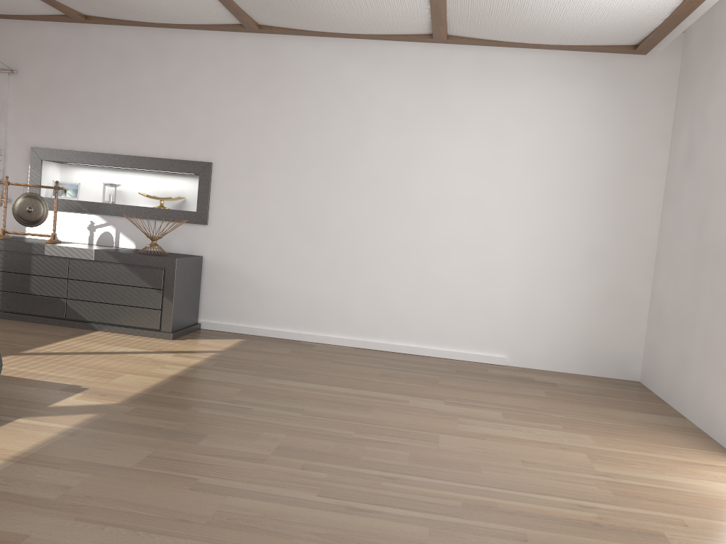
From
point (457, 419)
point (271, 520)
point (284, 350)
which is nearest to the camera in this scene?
point (271, 520)

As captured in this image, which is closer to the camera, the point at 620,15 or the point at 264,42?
the point at 620,15

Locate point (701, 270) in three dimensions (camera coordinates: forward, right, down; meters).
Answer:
(3.83, 2.06, -0.01)

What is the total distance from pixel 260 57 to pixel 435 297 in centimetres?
237

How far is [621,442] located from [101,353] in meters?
3.12

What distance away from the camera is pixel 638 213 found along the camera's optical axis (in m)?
4.70

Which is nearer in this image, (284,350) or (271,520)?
(271,520)

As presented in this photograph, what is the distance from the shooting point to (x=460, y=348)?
4936 mm

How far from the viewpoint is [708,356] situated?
3600 mm

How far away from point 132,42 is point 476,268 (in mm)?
3347

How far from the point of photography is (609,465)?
112 inches

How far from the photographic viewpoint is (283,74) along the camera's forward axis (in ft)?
16.4

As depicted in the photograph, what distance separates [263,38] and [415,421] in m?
3.35

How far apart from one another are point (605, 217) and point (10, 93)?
16.3 feet

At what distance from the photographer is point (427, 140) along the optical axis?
16.0 feet

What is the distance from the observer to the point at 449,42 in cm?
459

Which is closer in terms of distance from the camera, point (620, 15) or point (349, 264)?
point (620, 15)

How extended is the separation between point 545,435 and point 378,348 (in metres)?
1.99

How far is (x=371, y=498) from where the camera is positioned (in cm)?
226

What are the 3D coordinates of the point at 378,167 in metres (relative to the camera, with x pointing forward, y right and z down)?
(4.94, 0.13, -0.82)

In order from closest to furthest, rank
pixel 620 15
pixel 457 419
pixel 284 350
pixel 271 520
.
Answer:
pixel 271 520 < pixel 457 419 < pixel 620 15 < pixel 284 350

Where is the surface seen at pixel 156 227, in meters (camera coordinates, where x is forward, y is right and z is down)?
(5.22, -1.72, -0.37)

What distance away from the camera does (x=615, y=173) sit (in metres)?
4.70
